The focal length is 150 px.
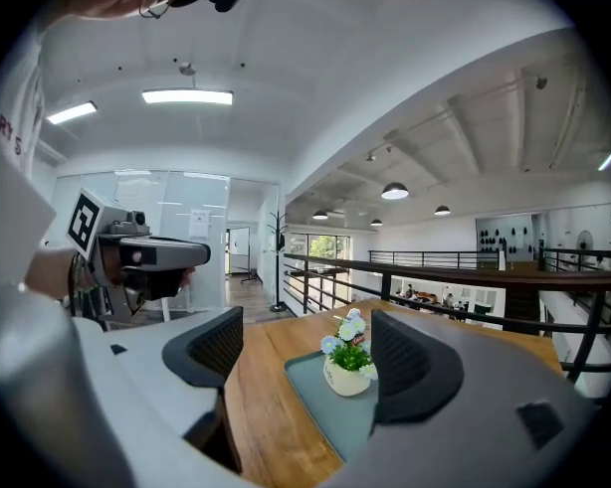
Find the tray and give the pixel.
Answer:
(318, 393)

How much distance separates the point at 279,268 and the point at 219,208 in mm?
1451

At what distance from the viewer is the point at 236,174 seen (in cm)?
236.9

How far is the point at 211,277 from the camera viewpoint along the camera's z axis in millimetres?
2252

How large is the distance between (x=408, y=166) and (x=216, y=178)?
497.9 centimetres

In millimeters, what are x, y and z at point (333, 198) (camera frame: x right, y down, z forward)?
(1164, -1876, 5964)

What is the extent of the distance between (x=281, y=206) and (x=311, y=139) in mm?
1272

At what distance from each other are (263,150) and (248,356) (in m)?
3.135

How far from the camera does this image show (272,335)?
0.520 metres

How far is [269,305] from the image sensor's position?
8.863ft

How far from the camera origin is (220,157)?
87.88 inches

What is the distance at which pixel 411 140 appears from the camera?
2735mm

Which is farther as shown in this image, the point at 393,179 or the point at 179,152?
the point at 393,179

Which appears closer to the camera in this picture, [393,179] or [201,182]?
[201,182]

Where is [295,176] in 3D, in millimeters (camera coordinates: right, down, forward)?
(-185, -1199, 2524)

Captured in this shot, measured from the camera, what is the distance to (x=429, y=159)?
3.242 meters

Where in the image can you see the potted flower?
(346,367)

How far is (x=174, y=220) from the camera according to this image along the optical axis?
1.962m

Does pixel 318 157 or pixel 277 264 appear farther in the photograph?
pixel 277 264
